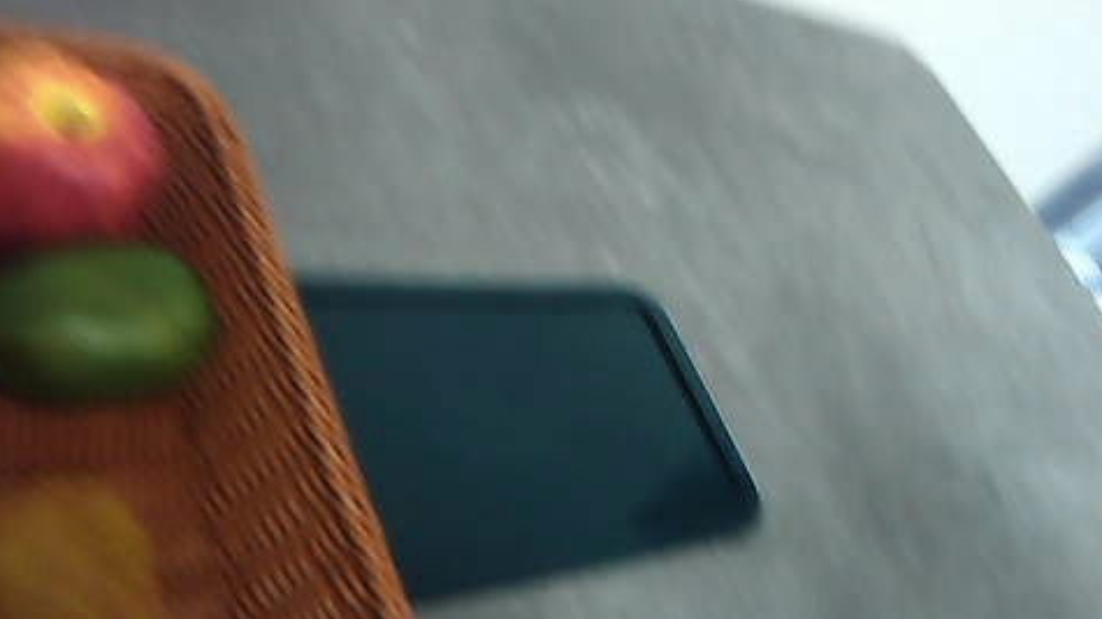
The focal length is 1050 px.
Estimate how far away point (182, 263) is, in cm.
37.1
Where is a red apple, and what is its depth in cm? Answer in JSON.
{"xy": [52, 154], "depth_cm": 34.7}
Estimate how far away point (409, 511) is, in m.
0.438
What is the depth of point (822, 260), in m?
0.763
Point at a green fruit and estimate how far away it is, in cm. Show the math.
Position in the image: (98, 321)
Edges: (70, 248), (88, 400)
Apparent size = √((88 − 70)² + (400 − 248)²) = 153 px
True size ≈ 5.0 cm
Depth = focal length × true size / apparent size = 1050 × 5.0 / 153 = 34.3 cm
